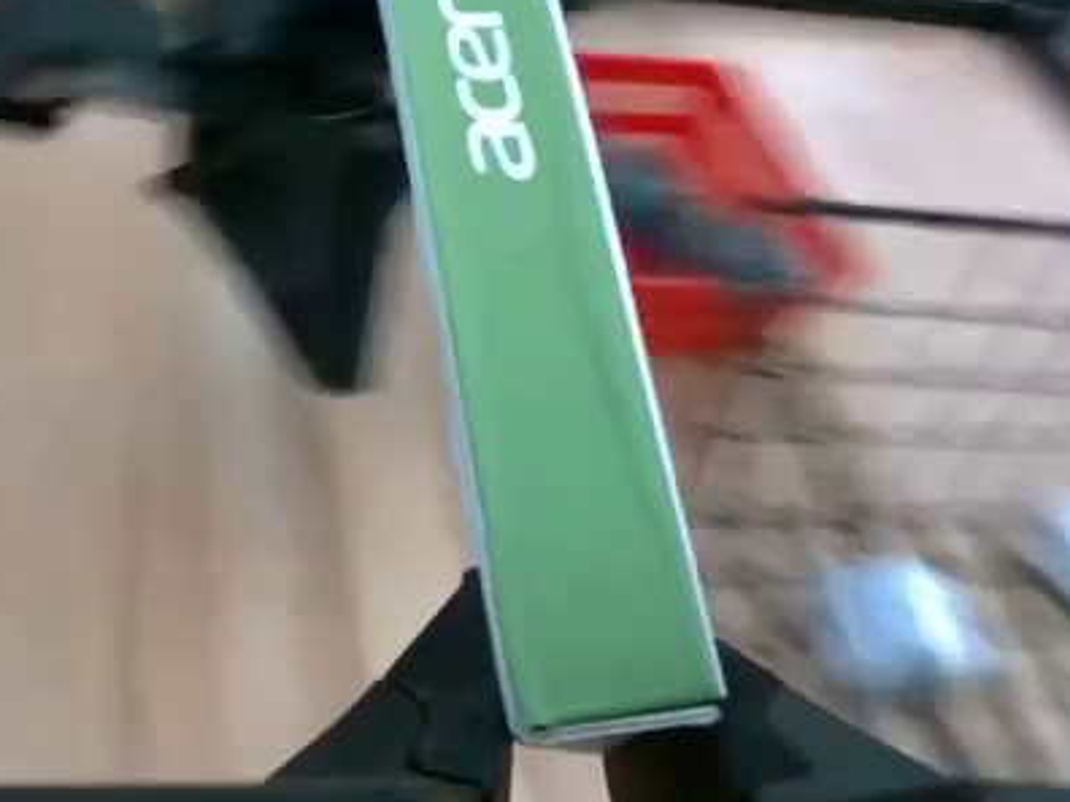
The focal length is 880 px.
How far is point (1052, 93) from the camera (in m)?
0.604
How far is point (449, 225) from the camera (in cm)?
7.6
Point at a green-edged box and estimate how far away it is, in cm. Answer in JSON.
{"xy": [547, 349], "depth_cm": 7.4}
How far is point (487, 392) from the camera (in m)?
0.072
